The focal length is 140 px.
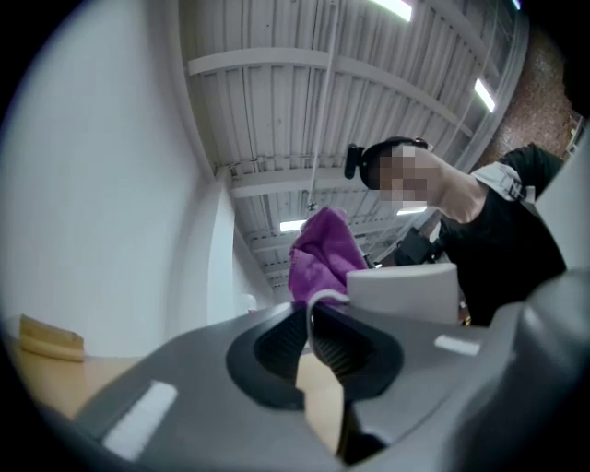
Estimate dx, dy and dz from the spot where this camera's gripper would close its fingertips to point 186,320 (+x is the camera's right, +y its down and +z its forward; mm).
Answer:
(-799, 536, 590)

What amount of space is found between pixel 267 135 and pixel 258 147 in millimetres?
204

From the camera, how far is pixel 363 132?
1.727 m

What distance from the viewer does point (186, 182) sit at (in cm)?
105.1

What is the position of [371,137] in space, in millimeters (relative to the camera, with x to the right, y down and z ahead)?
(1081, -1526, 1810)

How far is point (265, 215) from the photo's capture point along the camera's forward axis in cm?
274.8

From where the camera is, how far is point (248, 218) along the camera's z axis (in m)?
2.713

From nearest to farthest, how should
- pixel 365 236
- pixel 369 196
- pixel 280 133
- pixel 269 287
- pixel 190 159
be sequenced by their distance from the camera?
pixel 190 159
pixel 280 133
pixel 369 196
pixel 365 236
pixel 269 287

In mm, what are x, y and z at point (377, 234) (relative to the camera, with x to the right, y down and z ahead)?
(2400, 9, 4148)

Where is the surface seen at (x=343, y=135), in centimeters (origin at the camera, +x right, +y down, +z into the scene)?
(59.4, -144.5, 173.1)

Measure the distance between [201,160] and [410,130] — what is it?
319.7 cm

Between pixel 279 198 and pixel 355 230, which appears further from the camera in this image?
pixel 355 230

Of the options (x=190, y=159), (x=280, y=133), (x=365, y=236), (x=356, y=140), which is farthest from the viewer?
(x=365, y=236)

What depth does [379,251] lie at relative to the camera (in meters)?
4.891

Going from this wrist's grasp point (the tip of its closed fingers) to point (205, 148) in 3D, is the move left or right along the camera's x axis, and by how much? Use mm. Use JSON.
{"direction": "left", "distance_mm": 1070}

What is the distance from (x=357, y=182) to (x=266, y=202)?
1.630 metres

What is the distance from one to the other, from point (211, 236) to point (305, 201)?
193.2 centimetres

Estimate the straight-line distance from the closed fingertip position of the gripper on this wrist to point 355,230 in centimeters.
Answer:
379.5

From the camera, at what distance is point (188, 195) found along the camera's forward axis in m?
1.083

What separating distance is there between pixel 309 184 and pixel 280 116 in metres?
1.002

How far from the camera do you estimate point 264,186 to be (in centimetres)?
184.4

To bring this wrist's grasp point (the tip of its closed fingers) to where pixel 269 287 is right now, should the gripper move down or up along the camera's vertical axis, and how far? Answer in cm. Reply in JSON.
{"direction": "down", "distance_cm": 192.6}

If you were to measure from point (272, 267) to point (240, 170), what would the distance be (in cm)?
338.6

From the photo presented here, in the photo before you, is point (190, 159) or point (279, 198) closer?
point (190, 159)

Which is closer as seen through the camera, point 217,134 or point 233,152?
point 217,134

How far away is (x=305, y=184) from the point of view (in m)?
1.997

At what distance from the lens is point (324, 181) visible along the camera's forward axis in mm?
2026
